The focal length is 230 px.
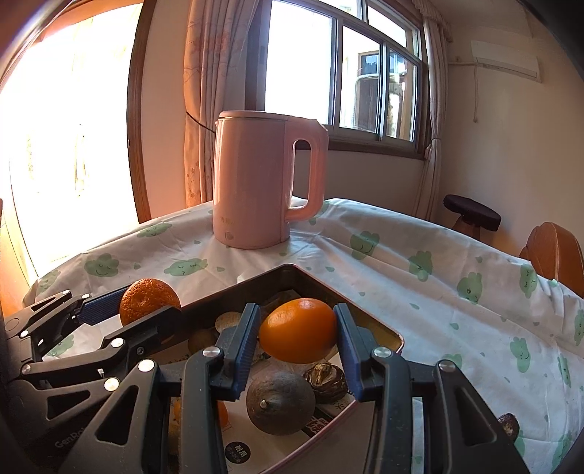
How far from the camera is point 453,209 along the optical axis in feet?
5.11

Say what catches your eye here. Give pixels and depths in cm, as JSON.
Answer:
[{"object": "soft white cloth", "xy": [419, 255], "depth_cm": 31.1}, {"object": "tin tray", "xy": [396, 337], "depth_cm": 16.0}, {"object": "pink kettle", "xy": [260, 182], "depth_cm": 32.0}]

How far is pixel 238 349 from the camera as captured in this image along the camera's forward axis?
0.08 meters

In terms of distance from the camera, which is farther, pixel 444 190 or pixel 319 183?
pixel 444 190

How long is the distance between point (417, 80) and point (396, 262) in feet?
7.41

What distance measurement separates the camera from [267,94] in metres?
0.98

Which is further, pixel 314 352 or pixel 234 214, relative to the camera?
pixel 234 214

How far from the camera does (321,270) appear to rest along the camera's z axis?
1.020 feet

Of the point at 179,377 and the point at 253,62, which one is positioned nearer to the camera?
the point at 179,377

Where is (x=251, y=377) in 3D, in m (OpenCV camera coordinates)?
(-0.037, 0.109, 0.169)

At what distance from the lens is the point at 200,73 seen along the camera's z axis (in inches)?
24.29

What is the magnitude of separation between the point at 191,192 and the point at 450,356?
0.98m

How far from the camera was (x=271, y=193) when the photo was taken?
0.33 m

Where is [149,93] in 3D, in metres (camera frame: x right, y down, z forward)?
(-0.601, -0.654, 0.604)

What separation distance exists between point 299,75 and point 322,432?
145.5 cm

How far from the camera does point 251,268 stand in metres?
0.31

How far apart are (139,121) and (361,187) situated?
57.49 inches

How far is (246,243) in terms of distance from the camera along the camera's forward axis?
353 mm
